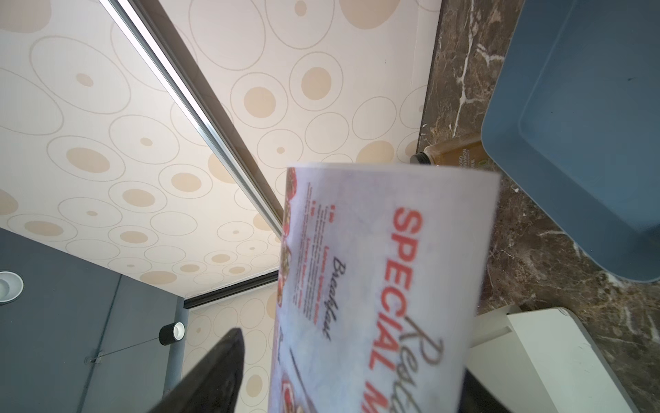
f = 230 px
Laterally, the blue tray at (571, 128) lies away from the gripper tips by 0.225m to the right.
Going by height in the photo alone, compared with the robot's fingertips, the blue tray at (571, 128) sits higher.
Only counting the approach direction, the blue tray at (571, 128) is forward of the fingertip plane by 0.161m.
